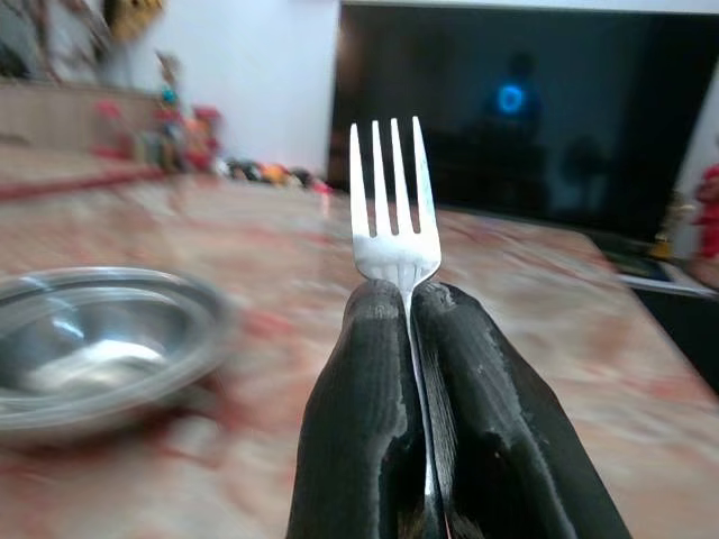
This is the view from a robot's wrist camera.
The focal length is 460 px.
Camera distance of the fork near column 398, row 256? About 11.5 cm
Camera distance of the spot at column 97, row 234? About 56.6 cm
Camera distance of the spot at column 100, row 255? About 49.3 cm
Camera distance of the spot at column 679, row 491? About 24.3 cm
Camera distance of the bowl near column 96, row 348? About 27.8 cm
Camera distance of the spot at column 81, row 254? About 49.2 cm
